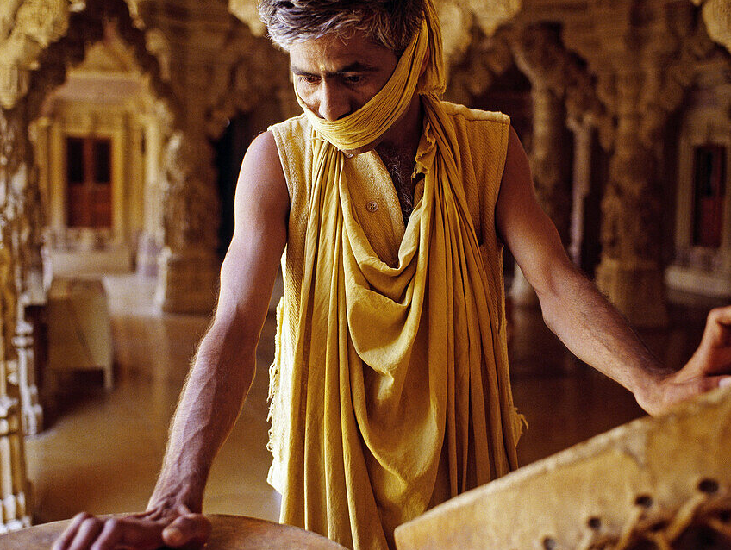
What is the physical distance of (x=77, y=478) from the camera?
471 cm

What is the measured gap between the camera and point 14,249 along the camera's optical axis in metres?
4.90

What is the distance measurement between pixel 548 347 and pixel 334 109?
296 inches

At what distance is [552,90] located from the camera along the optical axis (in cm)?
1077

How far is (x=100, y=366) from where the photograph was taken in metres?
6.71

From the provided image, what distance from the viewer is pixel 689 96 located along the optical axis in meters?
12.9

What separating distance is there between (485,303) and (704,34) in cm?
830

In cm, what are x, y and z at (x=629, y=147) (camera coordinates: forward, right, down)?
(917, 308, -148)

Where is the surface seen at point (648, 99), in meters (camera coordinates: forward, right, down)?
(8.83, 3.19, -1.97)

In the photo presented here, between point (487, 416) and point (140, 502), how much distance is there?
3342mm

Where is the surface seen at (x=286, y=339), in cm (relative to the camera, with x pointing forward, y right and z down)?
(156, -15, 13)

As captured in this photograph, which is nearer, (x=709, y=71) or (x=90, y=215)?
(x=709, y=71)

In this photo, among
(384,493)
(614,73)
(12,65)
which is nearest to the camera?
(384,493)

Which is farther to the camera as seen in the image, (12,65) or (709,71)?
(709,71)

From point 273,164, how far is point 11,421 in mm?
2673

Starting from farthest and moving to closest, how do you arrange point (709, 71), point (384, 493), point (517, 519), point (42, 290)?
point (709, 71), point (42, 290), point (384, 493), point (517, 519)

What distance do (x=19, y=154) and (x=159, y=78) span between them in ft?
14.0

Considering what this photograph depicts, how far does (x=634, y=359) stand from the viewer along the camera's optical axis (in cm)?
131

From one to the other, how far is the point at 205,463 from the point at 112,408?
17.5 feet

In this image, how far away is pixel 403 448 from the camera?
1448 mm

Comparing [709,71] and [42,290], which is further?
[709,71]

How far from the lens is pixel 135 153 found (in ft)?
50.2

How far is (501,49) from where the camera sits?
10131 millimetres
